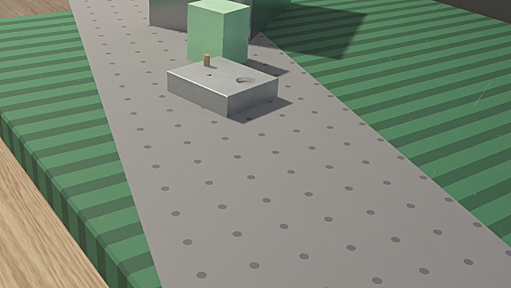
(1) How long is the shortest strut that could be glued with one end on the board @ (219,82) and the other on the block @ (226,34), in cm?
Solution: 1.1 cm
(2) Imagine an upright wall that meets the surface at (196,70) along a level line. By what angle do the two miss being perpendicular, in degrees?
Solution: 0°
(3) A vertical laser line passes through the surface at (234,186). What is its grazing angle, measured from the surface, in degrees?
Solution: 90°
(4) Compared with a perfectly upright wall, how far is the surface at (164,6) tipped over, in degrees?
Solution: 0°
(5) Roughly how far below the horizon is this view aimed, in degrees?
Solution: 27°
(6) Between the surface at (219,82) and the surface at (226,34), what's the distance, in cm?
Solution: 8.6 cm
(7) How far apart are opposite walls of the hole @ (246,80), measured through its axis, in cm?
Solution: 1.8 cm
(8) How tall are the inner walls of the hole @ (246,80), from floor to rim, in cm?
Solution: 0.4 cm
